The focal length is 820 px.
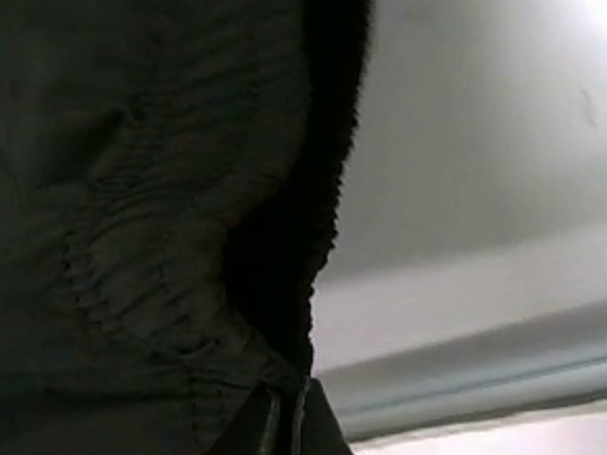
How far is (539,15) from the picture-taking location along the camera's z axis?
22.1cm

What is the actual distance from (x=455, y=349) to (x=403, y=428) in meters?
0.045

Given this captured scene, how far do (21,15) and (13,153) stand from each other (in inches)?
1.80

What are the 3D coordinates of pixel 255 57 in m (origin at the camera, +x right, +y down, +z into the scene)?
(-0.014, -0.050, 0.249)

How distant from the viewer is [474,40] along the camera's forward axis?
23.3 centimetres

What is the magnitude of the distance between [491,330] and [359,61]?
0.096m

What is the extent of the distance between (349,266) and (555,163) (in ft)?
0.272

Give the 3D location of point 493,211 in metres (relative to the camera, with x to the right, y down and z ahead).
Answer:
(0.058, -0.005, 0.250)

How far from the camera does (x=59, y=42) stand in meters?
0.278

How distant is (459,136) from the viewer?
24.6 cm

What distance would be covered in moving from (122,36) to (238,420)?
0.181 meters

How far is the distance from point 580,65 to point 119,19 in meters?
0.143

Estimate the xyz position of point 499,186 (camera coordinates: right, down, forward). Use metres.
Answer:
(0.059, -0.012, 0.246)

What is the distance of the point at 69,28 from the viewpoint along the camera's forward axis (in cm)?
27.6

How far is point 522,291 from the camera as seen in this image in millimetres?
255

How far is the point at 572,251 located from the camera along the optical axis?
9.52 inches

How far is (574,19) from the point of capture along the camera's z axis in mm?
217

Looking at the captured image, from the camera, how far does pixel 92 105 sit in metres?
0.274
